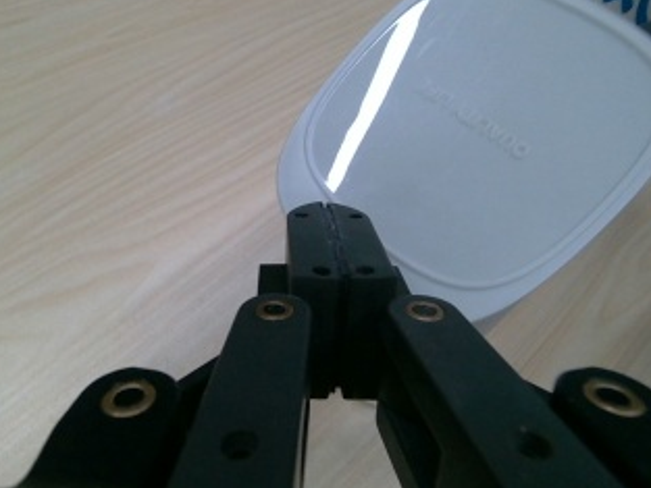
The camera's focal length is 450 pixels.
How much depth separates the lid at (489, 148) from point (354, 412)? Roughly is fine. 3 inches
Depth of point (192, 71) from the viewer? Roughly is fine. 12 inches
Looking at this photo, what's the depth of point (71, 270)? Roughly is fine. 9 inches
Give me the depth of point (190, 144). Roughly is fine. 11 inches
